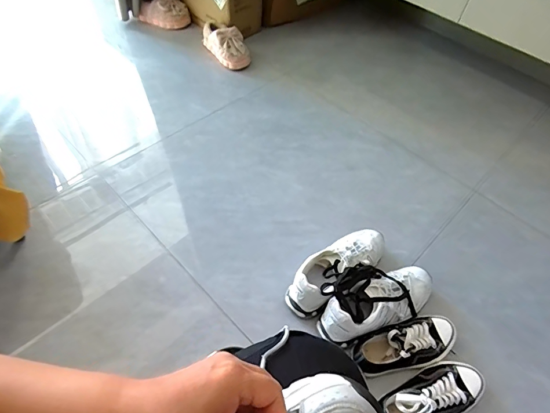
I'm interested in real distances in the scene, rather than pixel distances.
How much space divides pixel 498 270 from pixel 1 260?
1239mm

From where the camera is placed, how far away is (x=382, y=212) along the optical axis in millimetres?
1010

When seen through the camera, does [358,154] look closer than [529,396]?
No

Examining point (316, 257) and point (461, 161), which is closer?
point (316, 257)

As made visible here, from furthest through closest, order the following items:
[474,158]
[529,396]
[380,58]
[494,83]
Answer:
[380,58] > [494,83] > [474,158] > [529,396]

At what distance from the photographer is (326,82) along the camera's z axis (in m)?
1.527

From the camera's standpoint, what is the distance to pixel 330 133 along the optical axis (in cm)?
121.1

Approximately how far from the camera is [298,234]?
0.945 meters

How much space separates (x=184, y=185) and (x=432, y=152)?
2.642 ft

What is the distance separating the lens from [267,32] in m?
1.648

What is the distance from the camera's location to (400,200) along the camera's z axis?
1041 mm

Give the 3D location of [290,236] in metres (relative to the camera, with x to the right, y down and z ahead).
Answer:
(0.039, 0.078, 0.940)

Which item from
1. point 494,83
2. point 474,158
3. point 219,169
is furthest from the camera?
point 494,83

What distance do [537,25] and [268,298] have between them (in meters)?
1.294

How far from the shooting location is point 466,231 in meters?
1.010

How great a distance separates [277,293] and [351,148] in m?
0.563

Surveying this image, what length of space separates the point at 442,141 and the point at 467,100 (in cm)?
29.8

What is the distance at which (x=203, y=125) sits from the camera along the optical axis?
3.881 feet

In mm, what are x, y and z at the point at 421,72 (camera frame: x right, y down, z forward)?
(620, -570, 1523)

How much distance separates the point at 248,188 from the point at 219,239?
0.184 m

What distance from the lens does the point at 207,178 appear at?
3.421 feet

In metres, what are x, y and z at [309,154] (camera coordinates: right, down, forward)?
(0.110, -0.164, 1.131)

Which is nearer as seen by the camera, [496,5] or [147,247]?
[147,247]
